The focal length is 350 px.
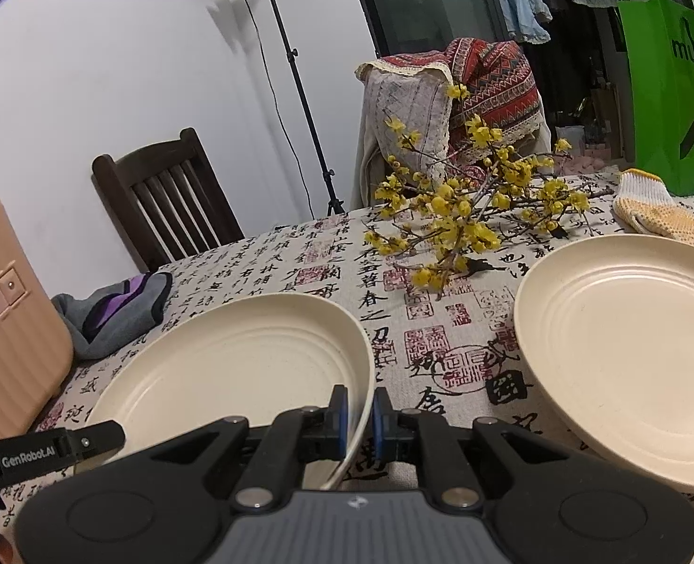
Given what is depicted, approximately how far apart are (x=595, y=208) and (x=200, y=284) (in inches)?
18.30

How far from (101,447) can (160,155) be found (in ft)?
2.543

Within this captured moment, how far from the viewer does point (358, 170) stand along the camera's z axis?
1.035 metres

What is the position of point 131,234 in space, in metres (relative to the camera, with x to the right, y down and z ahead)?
(-0.433, -0.103, 0.607)

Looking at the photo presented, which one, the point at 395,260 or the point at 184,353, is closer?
the point at 184,353

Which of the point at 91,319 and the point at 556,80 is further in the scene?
the point at 556,80

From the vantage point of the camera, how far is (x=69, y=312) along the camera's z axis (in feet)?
1.045

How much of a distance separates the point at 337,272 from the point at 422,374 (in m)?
0.159

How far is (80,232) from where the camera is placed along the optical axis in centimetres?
50.3

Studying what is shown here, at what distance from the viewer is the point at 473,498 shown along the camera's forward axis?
0.165ft

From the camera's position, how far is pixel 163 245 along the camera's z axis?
0.687m

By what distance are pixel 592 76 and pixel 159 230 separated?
4.117 meters

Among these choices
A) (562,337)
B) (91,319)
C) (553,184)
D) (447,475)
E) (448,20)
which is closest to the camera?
(447,475)

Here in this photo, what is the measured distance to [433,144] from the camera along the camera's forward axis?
68.6cm

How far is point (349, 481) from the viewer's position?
13.8 centimetres

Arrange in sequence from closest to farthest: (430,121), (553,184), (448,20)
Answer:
(553,184)
(430,121)
(448,20)

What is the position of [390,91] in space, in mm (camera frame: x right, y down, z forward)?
(103, -475, 774)

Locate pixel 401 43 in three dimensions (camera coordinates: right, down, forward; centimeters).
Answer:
(25.8, -121.9, 146.1)

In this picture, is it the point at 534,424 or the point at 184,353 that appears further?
the point at 184,353

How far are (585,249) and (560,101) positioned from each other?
3.674 m

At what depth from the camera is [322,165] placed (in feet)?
4.935

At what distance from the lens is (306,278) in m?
0.327

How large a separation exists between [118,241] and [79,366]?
37.5 centimetres
